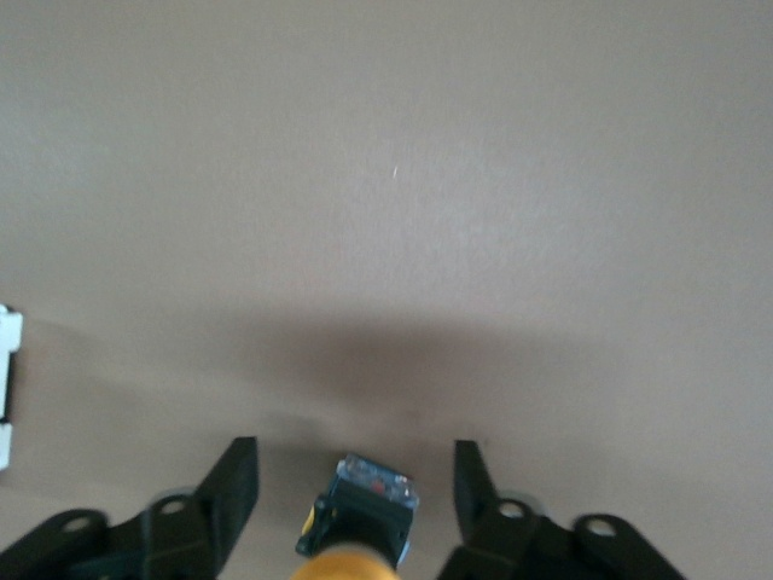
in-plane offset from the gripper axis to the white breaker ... 16.1 centimeters left; 4.2 centimeters up
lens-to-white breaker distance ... 21.0 centimeters
